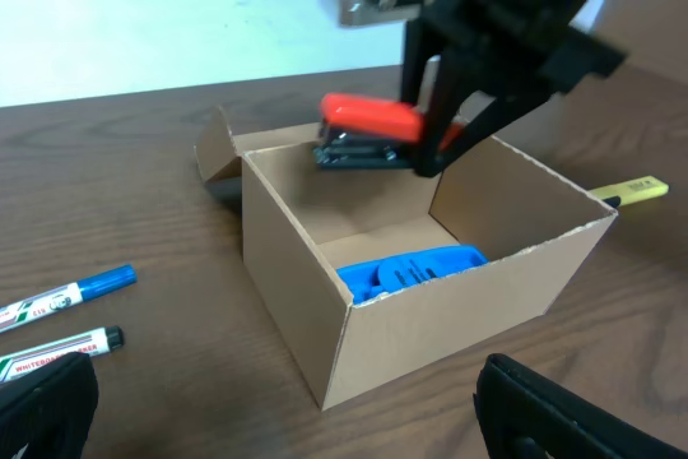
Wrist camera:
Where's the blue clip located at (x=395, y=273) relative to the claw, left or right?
right
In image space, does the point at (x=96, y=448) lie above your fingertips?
no
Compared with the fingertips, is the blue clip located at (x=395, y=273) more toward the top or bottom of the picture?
top
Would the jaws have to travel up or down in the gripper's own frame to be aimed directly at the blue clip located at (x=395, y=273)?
down
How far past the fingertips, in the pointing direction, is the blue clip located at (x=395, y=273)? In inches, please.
6.9 in
